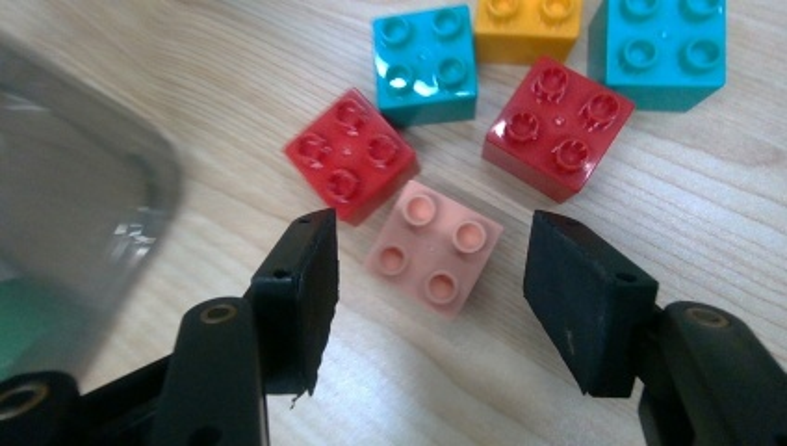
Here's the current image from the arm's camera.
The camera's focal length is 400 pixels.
1. Tell me if the red brick @ <349, 157> is wider than 1 cm. True or false?
True
2. I'm curious how wide the pink brick @ <433, 246> is.
3.1 cm
3. How far does the orange brick @ <529, 23> sit from the larger teal brick @ <661, 51>?
3.9 cm
